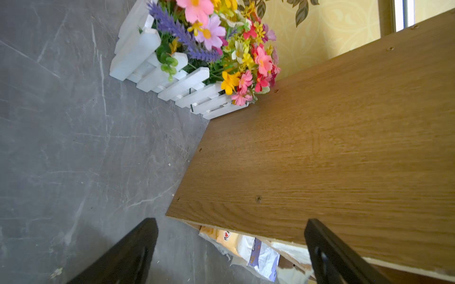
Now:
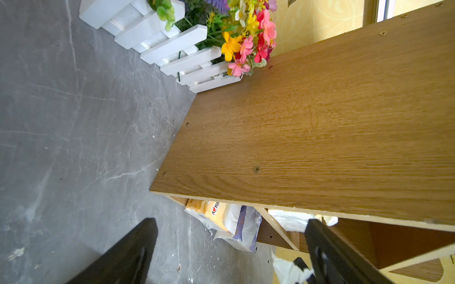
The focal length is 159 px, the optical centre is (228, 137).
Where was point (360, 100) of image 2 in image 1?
[364, 125]
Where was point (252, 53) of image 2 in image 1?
[251, 85]
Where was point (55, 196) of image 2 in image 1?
[87, 222]
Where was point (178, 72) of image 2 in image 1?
[191, 104]
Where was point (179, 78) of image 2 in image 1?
[192, 109]
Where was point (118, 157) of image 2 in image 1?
[138, 186]
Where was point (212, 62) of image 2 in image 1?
[220, 93]
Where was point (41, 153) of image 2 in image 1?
[78, 187]
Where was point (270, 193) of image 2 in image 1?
[270, 224]
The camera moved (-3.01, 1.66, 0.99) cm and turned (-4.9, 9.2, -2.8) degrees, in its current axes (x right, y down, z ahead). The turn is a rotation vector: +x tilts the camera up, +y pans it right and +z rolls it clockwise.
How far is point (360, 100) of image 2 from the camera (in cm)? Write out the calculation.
Same point in image 1: (364, 125)
Lens distortion: small
With the camera's turn undone = (364, 125) rotated by (4.9, -9.2, 2.8) degrees = (326, 119)
Shift in x = 326 - 360 = -34 px
Pixels from centre = 326 - 228 = 98 px
Depth = (focal length × move right - pixels from centre × move ahead) / shift = (159 × (-3.01) - 98 × 0.99) / (-34) = (-478.59 - 97.02) / (-34) = -575.61 / (-34) = 16.9 cm
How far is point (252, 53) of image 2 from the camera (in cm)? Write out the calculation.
Same point in image 1: (251, 85)
Lens distortion: small, but non-square pixels can throw off triangulation
Depth by eye ≈ 21.9 cm
